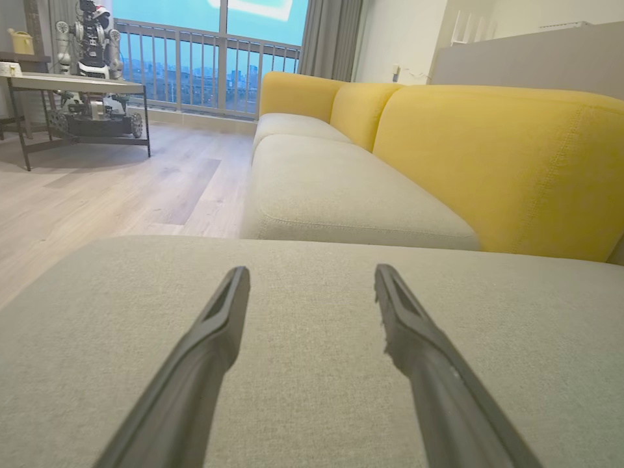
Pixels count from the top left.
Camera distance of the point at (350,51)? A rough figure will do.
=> 358 centimeters
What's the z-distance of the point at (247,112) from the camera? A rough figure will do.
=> 395 centimeters
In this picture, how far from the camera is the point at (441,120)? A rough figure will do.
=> 109 centimeters
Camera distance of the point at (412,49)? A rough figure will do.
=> 210 centimeters
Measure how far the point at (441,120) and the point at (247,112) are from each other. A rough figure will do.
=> 330 centimeters
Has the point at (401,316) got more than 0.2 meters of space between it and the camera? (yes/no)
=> No
